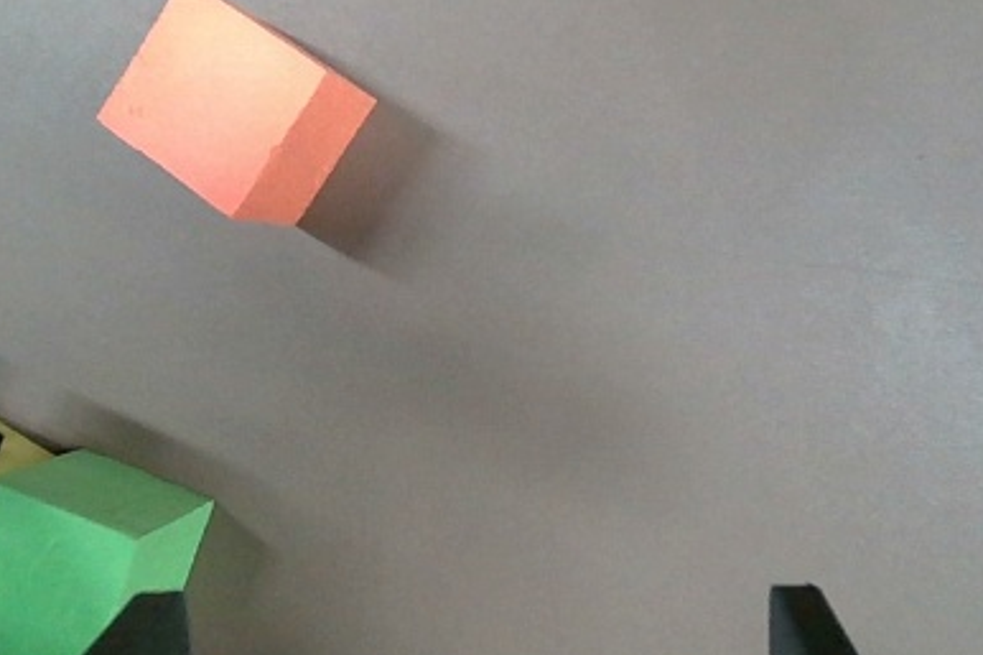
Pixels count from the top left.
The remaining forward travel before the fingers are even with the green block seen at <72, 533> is 0.163 meters.
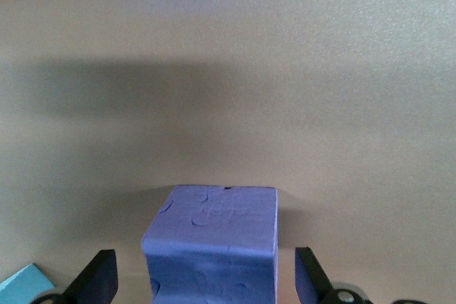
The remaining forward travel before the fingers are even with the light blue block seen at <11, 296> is 0.031 meters.
